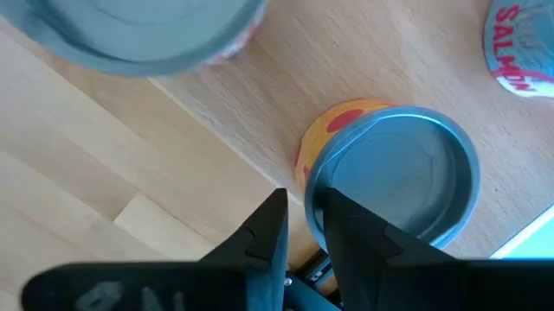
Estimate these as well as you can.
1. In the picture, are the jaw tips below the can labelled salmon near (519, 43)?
Yes.
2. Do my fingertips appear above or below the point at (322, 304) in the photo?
Above.
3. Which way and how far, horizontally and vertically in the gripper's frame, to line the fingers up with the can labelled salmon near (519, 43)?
Right 81 millimetres / up 58 millimetres.
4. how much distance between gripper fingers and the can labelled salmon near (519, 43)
Approximately 101 millimetres.
